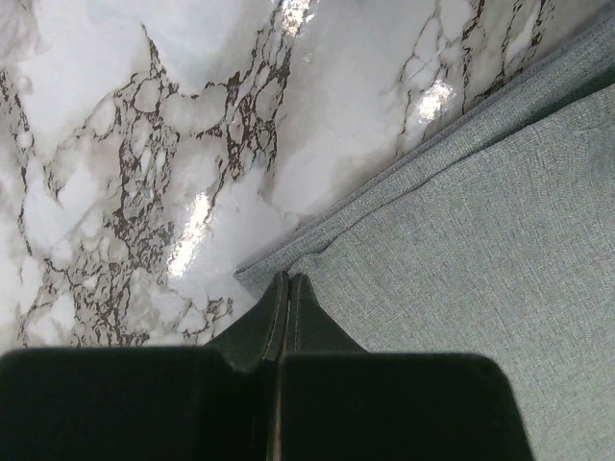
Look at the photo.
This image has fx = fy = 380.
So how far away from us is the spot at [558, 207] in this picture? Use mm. 160 millimeters.
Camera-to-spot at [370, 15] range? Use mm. 135 millimeters.
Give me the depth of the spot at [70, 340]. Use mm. 167 millimeters.
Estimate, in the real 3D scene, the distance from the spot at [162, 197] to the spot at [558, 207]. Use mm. 166 millimeters.
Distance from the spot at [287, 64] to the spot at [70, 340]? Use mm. 151 millimeters.
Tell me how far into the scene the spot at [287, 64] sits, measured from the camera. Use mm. 138 millimeters.
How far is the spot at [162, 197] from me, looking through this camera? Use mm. 150 millimeters.
